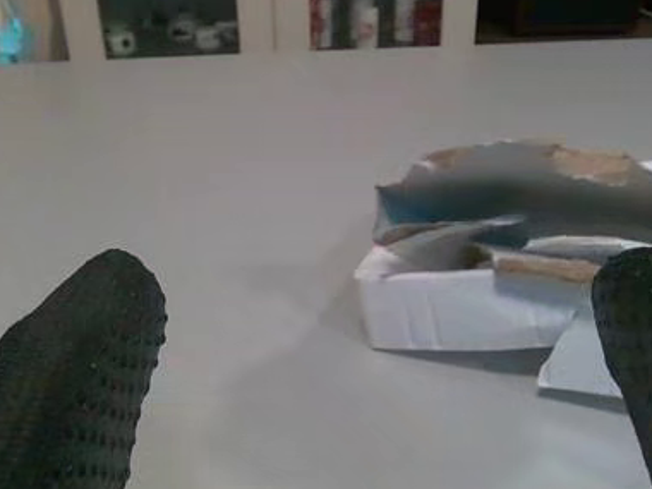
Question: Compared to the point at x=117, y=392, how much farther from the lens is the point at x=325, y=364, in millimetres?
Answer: 193 mm

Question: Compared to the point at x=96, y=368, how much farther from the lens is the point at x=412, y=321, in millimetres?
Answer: 189 mm

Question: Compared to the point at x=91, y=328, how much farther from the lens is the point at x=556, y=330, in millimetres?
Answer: 161 mm

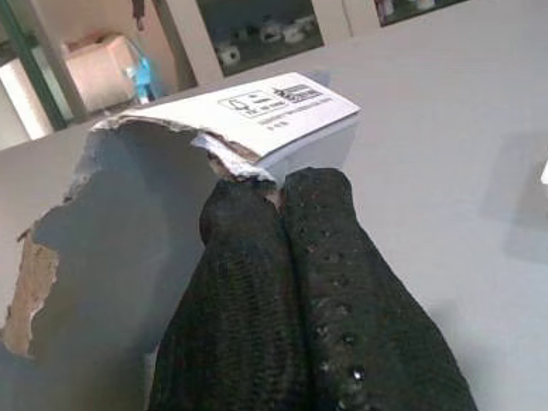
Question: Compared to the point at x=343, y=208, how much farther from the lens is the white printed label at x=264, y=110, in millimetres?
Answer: 38 mm

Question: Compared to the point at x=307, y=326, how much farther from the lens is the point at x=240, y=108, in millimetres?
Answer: 58 mm

